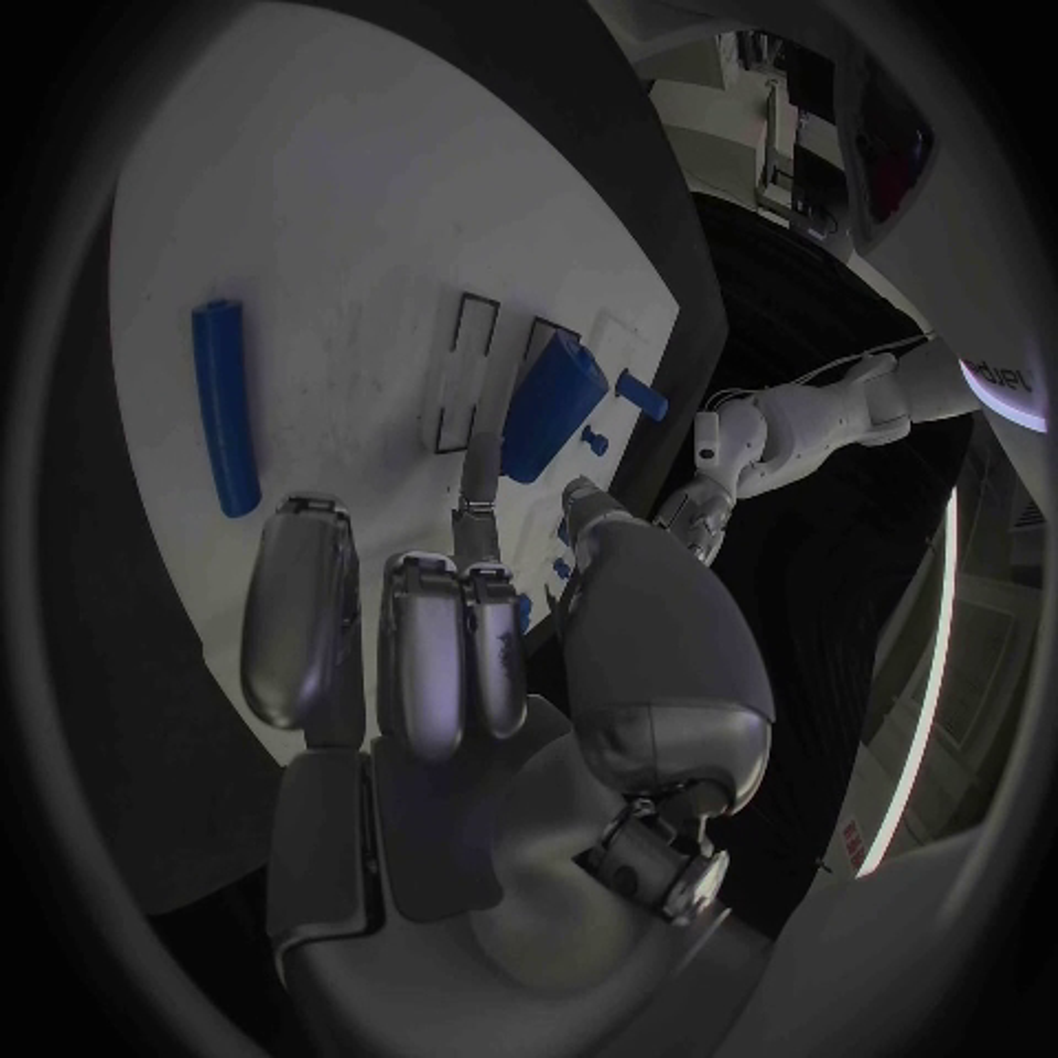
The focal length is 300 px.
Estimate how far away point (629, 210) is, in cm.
14.1
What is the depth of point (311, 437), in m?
0.090
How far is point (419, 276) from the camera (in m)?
0.089
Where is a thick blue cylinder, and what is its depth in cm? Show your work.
Location: (563, 386)
Edge pixels: (517, 390), (574, 431)
Size in pixels = sqrt((574 - 517)**2 + (431 - 390)**2) = 70 px
Physical size ~ 3.1 cm
Depth = focal length * physical size / size in pixels = 300 * 3.1 / 70 = 13.3 cm
